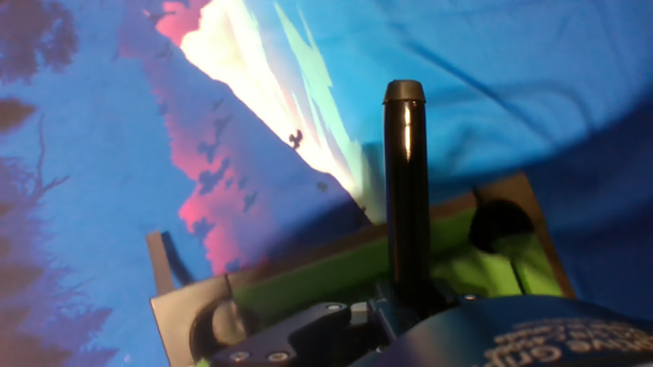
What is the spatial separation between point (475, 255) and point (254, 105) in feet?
0.622

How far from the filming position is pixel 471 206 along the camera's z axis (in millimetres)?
284

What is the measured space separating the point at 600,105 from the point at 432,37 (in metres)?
0.170

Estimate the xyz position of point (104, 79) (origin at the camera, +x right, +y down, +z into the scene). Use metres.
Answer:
(-0.160, -0.075, 0.325)

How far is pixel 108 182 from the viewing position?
0.309 m

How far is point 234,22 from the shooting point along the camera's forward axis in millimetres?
358

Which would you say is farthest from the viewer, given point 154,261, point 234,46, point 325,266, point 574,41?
point 574,41

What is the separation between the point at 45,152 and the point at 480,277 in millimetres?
292

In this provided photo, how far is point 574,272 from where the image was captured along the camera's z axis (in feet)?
1.234

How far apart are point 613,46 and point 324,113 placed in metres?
0.300

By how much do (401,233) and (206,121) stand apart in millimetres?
221

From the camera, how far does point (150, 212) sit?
31.1 cm

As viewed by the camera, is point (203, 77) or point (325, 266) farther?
point (203, 77)

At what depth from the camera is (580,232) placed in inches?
15.21

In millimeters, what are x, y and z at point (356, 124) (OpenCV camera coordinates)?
(18, -48, 361)

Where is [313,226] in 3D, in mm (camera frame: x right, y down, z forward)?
(-14, 30, 333)

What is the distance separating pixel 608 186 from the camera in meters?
0.404

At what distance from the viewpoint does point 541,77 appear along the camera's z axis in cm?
41.5

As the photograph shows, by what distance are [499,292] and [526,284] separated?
1.9cm

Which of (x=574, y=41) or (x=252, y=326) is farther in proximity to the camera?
(x=574, y=41)

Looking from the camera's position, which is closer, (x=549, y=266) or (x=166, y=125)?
(x=549, y=266)

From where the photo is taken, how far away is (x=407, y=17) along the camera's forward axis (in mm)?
397

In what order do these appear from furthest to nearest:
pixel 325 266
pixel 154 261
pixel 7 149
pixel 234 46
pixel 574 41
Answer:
pixel 574 41 > pixel 234 46 > pixel 7 149 > pixel 154 261 > pixel 325 266
